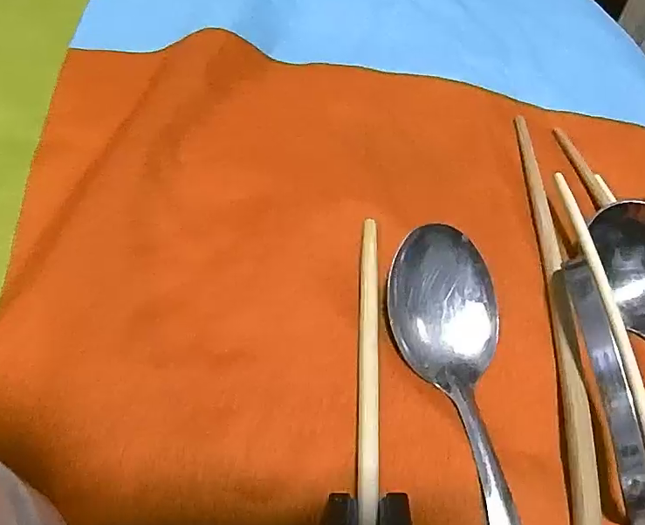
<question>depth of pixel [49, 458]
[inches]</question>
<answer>Roughly 4.5 in from the viewpoint.</answer>
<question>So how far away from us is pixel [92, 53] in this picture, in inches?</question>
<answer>7.8 in or so.</answer>
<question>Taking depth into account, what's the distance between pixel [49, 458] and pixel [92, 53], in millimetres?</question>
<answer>About 162 mm, straight-line.</answer>
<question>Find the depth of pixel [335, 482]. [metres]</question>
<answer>That's 0.117 m.</answer>
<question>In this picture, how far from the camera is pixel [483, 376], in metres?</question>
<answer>0.142 m, roughly.</answer>
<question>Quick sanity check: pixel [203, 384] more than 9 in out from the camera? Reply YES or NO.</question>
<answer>NO</answer>
